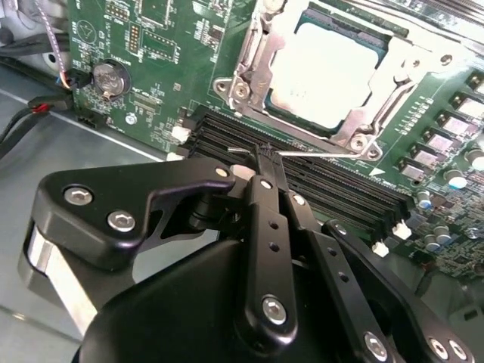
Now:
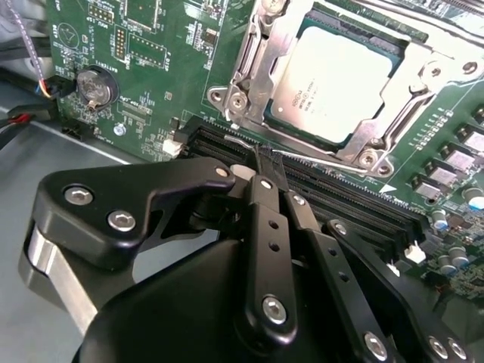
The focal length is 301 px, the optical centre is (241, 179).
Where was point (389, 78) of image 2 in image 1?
[376, 69]
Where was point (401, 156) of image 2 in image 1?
[388, 141]
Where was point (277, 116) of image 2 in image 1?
[276, 104]
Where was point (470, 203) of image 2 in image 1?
[450, 183]
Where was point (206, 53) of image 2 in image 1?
[212, 47]
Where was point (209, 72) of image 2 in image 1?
[215, 64]
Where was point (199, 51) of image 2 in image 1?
[206, 45]
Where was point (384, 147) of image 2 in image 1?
[373, 133]
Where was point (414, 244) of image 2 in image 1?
[401, 222]
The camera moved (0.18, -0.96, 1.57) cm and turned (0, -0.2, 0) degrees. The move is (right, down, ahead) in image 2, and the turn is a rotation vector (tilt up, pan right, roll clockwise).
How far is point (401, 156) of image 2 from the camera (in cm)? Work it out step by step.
In image 1: (388, 141)
Lens distortion: small
Corrected for the turn = (388, 141) rotated by (0, 0.2, 0) degrees = (389, 141)
Disparity in y = 141 - 156 = -15 px
Pixels from centre = 141 - 179 = -38 px
Depth = (focal length * move down - pixels from centre * move ahead) / disparity = (301 * (-0.96) - (-38) * 1.57) / (-15) = (-288.96 - (-59.66)) / (-15) = -229.3 / (-15) = 15.3 cm
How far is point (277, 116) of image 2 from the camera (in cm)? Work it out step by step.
In image 1: (276, 104)
Lens distortion: small
Corrected for the turn = (276, 104) rotated by (0, 0.2, 0) degrees = (277, 104)
Disparity in y = 104 - 116 = -12 px
Pixels from centre = 104 - 179 = -75 px
Depth = (focal length * move down - pixels from centre * move ahead) / disparity = (301 * (-0.96) - (-75) * 1.57) / (-12) = (-288.96 - (-117.75)) / (-12) = -171.21 / (-12) = 14.3 cm
